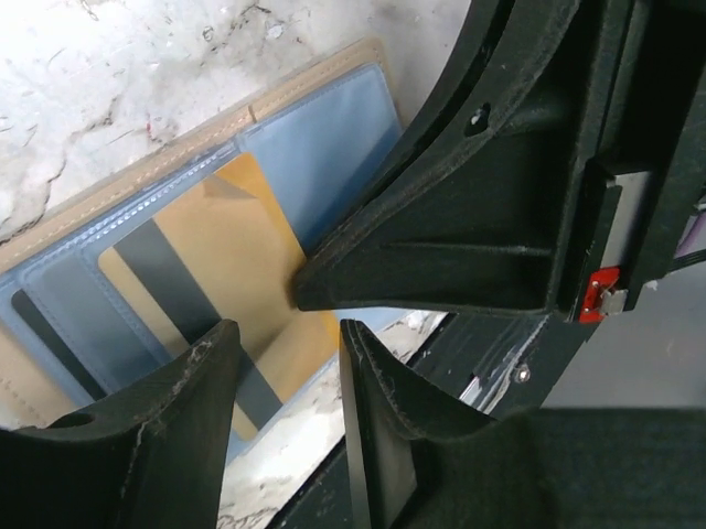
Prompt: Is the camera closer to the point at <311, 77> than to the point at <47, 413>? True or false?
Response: False.

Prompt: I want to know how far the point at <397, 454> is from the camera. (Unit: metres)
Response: 0.06 meters.

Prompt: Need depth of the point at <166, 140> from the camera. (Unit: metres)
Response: 0.13 meters.

